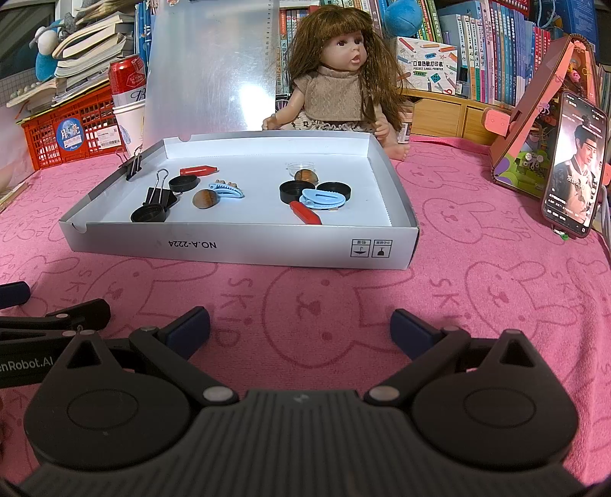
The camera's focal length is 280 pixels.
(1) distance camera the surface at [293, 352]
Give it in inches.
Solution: 6 in
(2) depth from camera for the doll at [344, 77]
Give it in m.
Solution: 0.35 m
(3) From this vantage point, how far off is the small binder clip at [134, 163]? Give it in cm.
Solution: 30 cm
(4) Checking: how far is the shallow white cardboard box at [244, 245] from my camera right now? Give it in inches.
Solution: 7 in
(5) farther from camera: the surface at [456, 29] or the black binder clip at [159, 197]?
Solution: the surface at [456, 29]
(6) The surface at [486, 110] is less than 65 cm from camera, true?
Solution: yes
